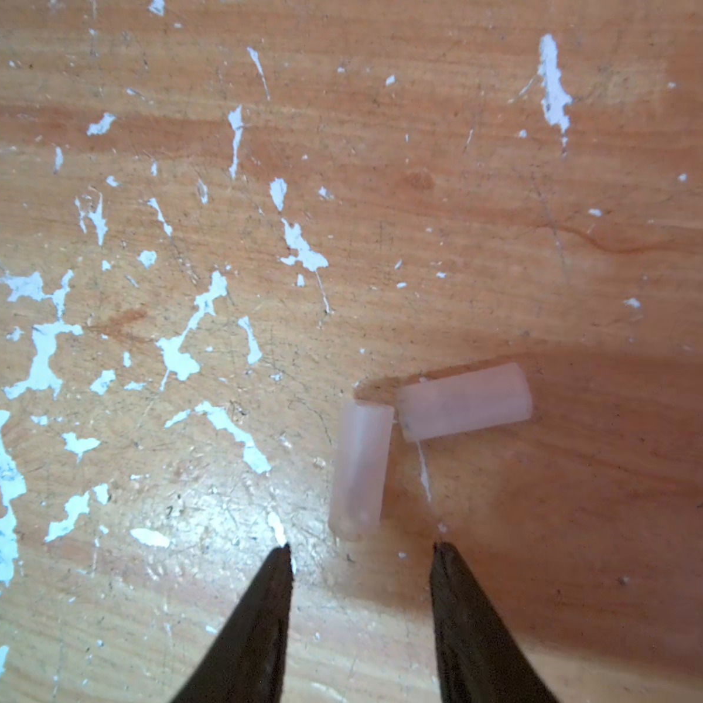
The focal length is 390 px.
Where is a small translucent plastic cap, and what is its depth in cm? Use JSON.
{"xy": [359, 469], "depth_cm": 12.4}
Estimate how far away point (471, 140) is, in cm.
12.3
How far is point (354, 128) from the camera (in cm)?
12.9
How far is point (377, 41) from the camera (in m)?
0.13
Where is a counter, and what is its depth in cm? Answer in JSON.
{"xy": [666, 243], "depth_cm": 11.4}
